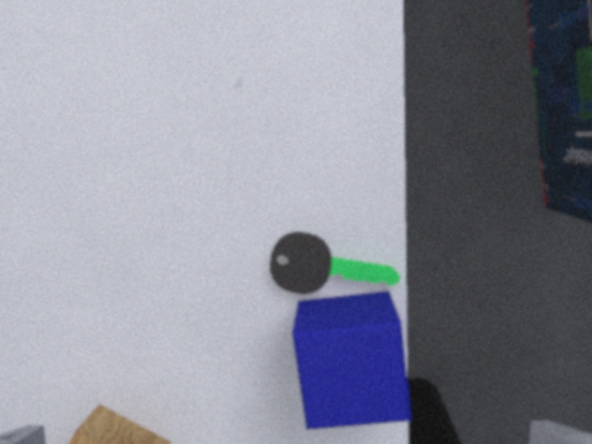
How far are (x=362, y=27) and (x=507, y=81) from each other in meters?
0.709

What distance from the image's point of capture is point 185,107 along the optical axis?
0.156m

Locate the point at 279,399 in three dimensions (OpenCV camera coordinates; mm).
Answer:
(-6, 63, 171)

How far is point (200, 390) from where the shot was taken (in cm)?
17.2

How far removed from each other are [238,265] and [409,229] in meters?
0.684

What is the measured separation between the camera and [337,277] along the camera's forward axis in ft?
0.532

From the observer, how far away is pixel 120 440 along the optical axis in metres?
0.165

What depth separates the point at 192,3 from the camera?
0.495 ft

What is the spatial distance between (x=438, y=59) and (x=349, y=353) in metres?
0.726

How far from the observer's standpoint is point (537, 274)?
2.671 feet

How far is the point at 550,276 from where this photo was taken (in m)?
0.813

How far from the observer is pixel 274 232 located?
0.161 m

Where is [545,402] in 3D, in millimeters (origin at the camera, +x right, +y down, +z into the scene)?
(439, 317, 850)

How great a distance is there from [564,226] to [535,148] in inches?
5.40
